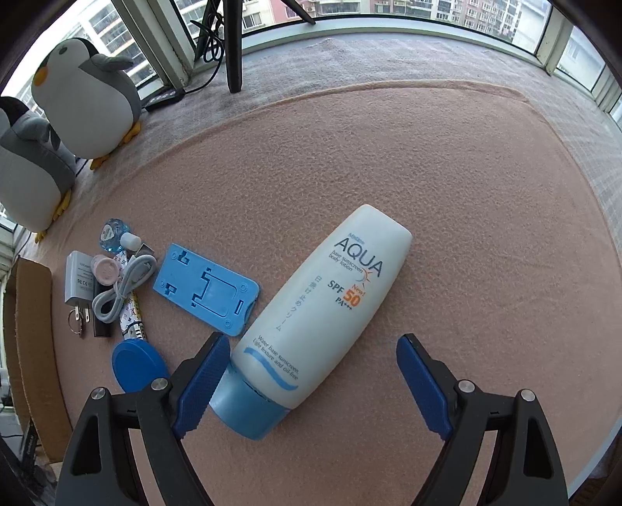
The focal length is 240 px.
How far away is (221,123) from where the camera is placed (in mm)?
188

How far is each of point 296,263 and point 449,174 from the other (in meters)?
0.132

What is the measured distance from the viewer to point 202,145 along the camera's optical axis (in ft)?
0.602

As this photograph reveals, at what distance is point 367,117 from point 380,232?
12.4 centimetres

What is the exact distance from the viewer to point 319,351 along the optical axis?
0.104 meters

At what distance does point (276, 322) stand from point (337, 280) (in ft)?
0.112

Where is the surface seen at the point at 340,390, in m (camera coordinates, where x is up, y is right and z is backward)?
(-0.067, 0.016, -0.124)

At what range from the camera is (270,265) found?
0.481 feet

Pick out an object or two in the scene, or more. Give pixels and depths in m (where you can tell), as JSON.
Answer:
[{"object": "white charger", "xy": [77, 280]}, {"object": "sunscreen tube", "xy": [330, 295], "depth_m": 0.108}, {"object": "coiled white cable", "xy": [121, 290]}, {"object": "pink round case", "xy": [106, 270], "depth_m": 0.124}, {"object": "flat blue stand", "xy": [205, 290], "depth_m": 0.142}, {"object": "blue round lid", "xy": [135, 364], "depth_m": 0.120}]

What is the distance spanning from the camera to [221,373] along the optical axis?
96 millimetres

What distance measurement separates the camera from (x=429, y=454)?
0.105 metres

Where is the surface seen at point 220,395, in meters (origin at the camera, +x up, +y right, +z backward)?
(-0.062, -0.046, -0.102)

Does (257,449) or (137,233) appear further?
(137,233)

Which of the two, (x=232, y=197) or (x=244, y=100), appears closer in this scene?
(x=232, y=197)

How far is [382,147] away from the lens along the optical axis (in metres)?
0.161

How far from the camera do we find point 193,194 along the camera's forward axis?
0.169m

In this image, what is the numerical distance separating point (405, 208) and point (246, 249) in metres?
0.107
